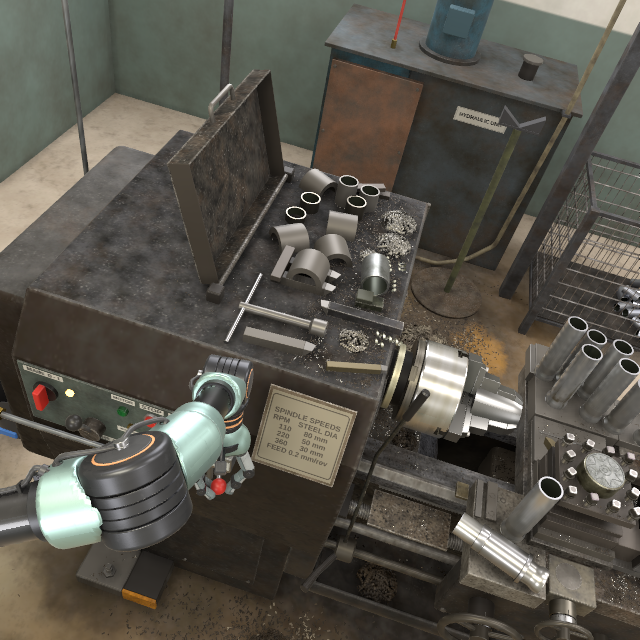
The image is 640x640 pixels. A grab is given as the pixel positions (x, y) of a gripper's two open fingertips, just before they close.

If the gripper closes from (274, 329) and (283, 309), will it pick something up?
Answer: Yes

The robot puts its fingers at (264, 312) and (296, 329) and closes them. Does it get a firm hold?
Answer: No

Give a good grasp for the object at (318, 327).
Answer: [[278, 308], [279, 331]]

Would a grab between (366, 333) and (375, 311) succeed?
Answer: Yes

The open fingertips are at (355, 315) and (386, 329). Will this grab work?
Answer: No

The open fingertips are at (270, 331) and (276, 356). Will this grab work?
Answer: Yes

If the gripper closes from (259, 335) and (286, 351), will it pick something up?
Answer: No

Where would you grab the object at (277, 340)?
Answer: [[264, 355], [278, 331]]

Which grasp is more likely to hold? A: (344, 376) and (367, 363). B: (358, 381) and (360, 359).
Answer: B

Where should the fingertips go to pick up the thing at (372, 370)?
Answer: [[356, 357], [356, 382]]

